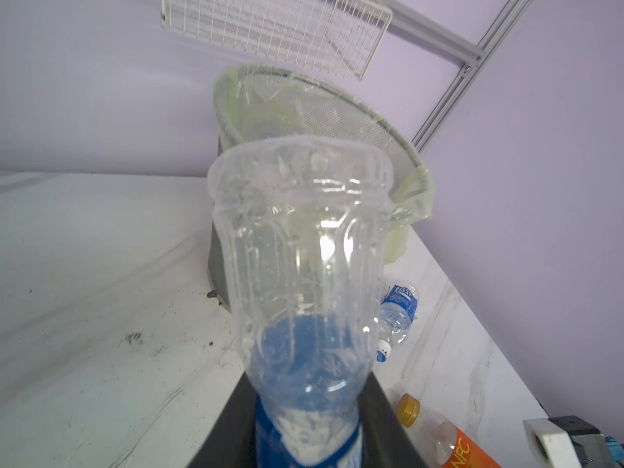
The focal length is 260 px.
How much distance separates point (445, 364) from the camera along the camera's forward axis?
0.527 meters

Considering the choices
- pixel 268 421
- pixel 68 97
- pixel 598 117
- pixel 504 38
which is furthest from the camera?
pixel 504 38

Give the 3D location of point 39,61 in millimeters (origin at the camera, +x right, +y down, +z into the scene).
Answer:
(-383, -227, 359)

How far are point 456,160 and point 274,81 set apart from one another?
594 millimetres

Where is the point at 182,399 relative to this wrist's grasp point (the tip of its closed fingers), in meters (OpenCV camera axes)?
(-0.161, 0.146, 0.237)

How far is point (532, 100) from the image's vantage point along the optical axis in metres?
0.587

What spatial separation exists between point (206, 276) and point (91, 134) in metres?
0.310

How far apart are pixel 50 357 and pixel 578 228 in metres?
0.895

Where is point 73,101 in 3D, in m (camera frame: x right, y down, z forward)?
(-0.379, -0.196, 0.408)

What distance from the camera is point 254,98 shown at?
1.045 ft

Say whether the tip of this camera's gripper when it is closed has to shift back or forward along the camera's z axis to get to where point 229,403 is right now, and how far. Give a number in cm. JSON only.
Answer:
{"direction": "back", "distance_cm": 2.0}

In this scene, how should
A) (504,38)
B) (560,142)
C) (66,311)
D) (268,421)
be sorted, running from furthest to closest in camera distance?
(504,38), (560,142), (66,311), (268,421)

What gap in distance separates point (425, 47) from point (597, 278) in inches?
22.34

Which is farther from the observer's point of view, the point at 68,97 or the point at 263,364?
the point at 68,97

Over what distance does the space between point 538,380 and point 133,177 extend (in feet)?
3.191

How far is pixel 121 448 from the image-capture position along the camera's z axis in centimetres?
28.6

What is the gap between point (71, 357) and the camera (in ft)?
1.033

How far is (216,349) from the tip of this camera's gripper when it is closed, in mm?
336

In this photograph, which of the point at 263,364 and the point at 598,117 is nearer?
the point at 263,364

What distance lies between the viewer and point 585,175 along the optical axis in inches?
20.75

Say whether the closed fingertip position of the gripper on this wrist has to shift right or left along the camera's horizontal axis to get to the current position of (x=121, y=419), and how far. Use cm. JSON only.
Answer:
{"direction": "left", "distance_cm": 21.6}

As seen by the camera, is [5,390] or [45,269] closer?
[5,390]

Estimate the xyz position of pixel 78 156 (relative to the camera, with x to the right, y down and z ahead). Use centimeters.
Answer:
(-42.6, -13.1, 47.0)

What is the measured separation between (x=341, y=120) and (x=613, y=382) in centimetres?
69.9

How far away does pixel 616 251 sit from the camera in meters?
0.501

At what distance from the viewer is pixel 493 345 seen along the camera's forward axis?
611 millimetres

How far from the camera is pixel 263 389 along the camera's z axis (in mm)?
73
